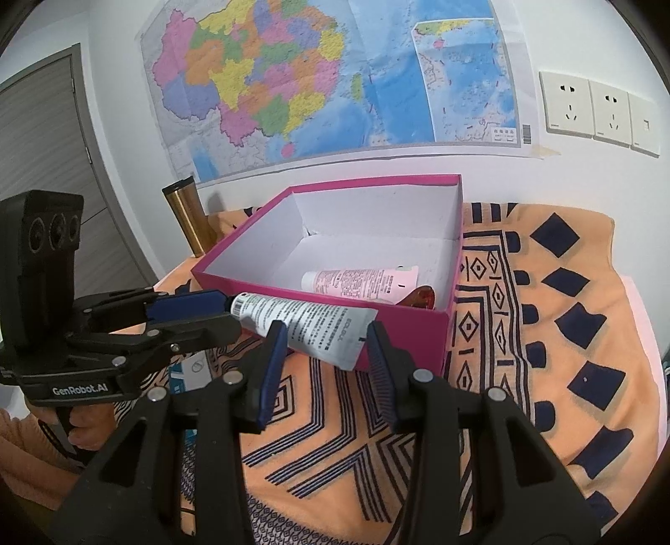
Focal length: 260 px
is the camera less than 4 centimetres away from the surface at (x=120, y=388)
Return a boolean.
false

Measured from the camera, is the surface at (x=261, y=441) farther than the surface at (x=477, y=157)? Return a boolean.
false

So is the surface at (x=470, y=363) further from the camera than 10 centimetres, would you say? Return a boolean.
true

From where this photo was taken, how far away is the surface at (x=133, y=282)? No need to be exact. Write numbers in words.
one hundred twenty-two centimetres

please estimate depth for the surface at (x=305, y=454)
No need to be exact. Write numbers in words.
eighteen centimetres

